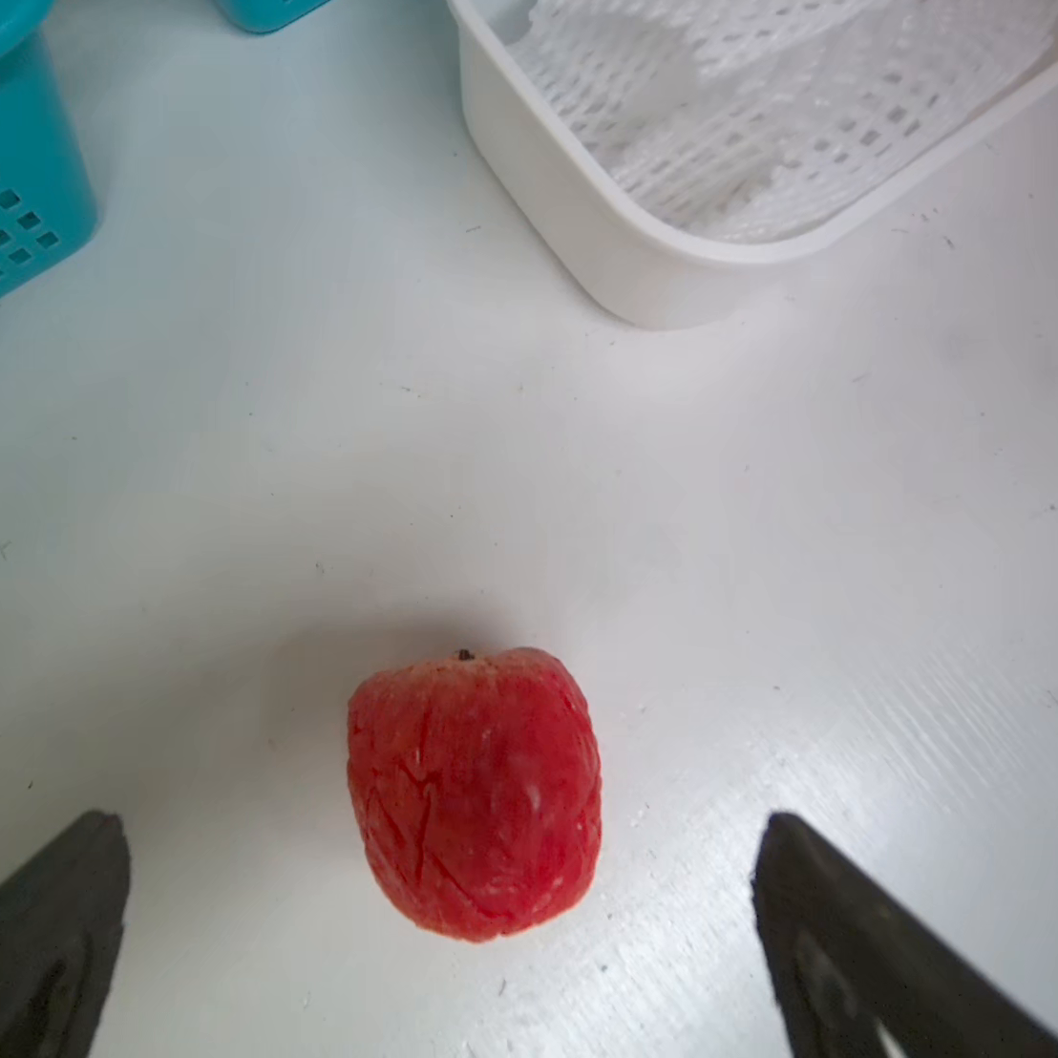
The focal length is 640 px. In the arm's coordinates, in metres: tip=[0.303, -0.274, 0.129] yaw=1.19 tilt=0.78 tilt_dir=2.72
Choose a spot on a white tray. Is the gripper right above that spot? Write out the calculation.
White tray: pixel (570, 239)
Spot straight below the gripper: (430, 795)
Offset right in the picture ≈ 0.048 m
Offset up in the picture ≈ 0.159 m
Picture right, in the arm's axes = (cos(yaw), sin(yaw)) = (cos(1.19), sin(1.19)) = (0.372, 0.928)
Picture up, in the arm's axes = (-sin(yaw), cos(yaw)) = (-0.928, 0.372)
Move = offset right × picture right + offset up × picture up = 0.048 × (0.372, 0.928) + 0.159 × (-0.928, 0.372) = (-0.130, 0.104) m
Goal = tip + move = (0.303, -0.274) + (-0.130, 0.104) = (0.173, -0.170) m
Distance to move = √((-0.130)² + 0.104²) = 0.166 m
Lined up (within 0.02 m)? 0.166 ≥ 0.02, so no
